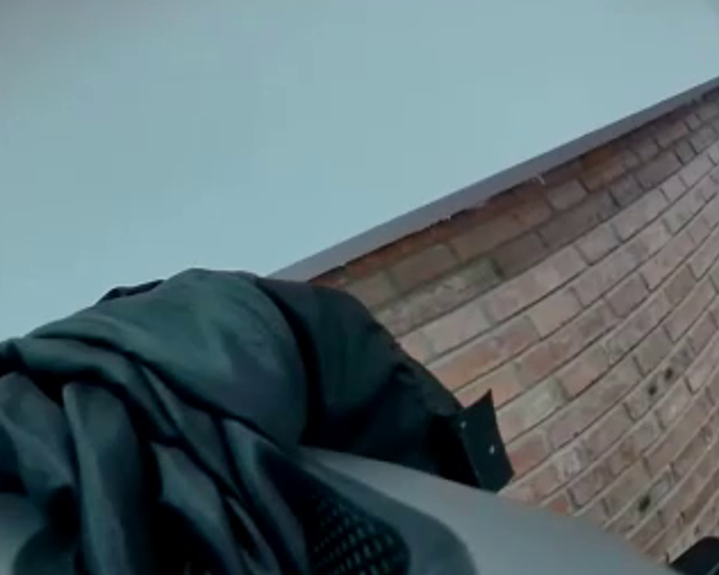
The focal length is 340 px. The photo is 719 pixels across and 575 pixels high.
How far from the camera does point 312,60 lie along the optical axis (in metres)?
0.532

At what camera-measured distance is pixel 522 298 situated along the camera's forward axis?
60.2cm

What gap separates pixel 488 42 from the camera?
0.595 metres

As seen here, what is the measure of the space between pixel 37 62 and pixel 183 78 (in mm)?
456

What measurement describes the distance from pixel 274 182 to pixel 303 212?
64mm

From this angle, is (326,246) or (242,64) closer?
(326,246)

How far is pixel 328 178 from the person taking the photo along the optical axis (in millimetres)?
468

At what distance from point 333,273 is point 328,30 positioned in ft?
1.511

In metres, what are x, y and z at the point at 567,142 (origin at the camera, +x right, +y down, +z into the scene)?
(0.360, -0.233, 0.544)

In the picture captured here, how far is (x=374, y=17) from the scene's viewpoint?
1.911 feet

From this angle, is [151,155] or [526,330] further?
[526,330]

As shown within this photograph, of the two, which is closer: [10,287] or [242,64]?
[10,287]

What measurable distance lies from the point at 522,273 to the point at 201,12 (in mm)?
822

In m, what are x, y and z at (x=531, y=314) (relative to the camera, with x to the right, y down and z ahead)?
(0.296, 0.047, 0.597)

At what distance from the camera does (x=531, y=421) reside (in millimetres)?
552

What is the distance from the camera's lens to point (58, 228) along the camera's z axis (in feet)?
1.291

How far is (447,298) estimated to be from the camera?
22.98 inches
